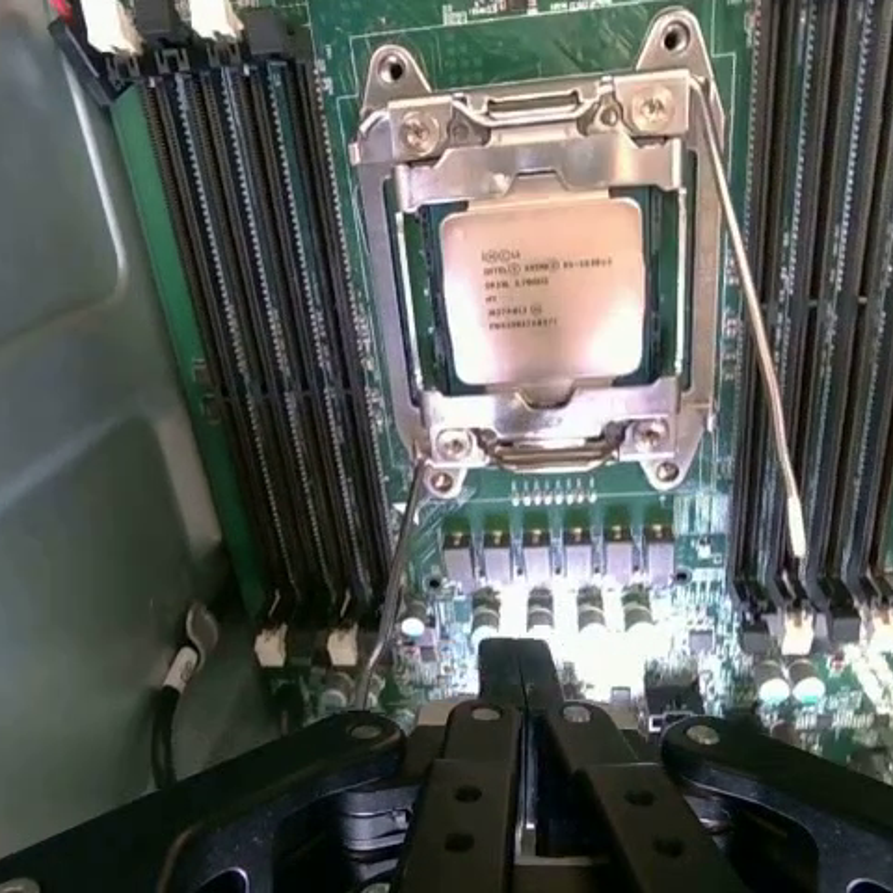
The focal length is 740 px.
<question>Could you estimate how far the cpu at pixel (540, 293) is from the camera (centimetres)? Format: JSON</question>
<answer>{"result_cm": 15.7}</answer>
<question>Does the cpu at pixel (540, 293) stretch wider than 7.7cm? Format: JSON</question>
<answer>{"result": false}</answer>
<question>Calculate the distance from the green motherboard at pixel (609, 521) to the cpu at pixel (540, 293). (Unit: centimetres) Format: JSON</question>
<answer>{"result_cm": 6.4}</answer>
